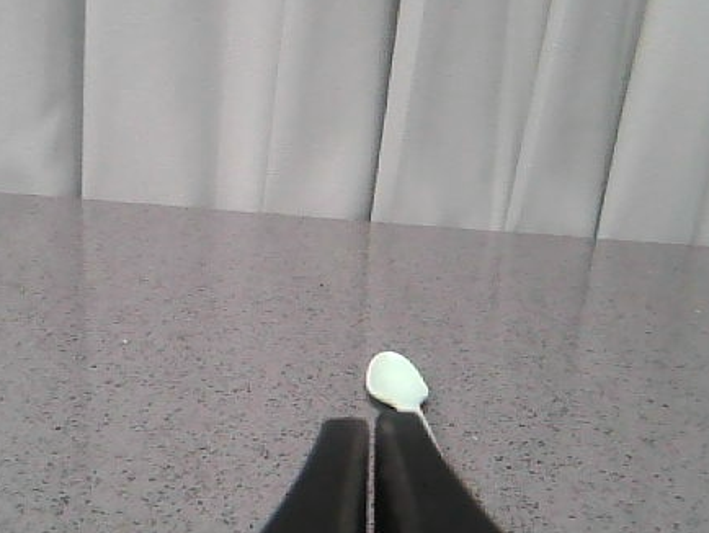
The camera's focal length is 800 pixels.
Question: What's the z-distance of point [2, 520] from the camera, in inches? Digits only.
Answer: 12.2

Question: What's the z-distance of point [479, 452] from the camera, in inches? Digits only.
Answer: 15.4

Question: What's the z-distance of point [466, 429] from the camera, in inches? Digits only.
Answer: 16.2

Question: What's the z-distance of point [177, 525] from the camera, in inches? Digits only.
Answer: 12.4

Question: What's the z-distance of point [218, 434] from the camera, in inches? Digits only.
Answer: 15.1

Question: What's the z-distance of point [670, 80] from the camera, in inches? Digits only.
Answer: 29.7

